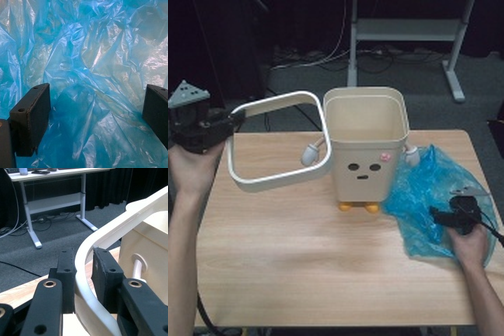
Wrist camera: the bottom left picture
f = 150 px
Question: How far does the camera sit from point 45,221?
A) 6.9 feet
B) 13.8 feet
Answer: A

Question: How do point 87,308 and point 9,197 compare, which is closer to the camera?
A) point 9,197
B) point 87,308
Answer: B

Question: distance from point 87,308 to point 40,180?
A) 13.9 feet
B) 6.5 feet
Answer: B

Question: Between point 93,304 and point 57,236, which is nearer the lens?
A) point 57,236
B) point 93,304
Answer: B

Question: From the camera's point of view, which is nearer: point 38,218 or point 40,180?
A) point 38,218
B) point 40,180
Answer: B

